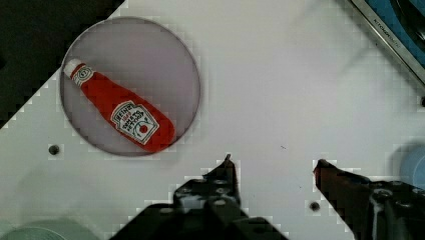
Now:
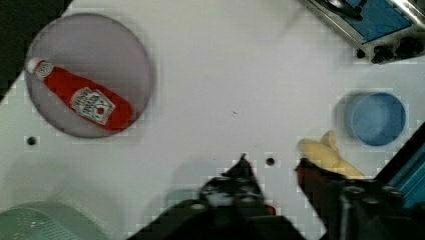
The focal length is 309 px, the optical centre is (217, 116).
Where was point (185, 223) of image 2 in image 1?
on the gripper
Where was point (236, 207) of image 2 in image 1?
on the gripper
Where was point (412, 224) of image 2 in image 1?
on the gripper
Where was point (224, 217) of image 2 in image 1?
on the gripper
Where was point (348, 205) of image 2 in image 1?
on the gripper
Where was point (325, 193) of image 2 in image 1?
on the gripper
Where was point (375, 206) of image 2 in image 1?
on the gripper
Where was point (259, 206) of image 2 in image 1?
on the gripper
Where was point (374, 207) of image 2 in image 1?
on the gripper
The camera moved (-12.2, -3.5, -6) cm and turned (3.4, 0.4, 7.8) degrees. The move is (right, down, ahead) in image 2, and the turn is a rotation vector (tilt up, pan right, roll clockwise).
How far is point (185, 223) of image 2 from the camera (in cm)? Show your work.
In image 1: it moves with the camera, so can't triangulate
Depth: about 9.4 cm
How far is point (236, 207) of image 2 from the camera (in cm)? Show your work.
In image 1: it moves with the camera, so can't triangulate
Depth: about 10.6 cm
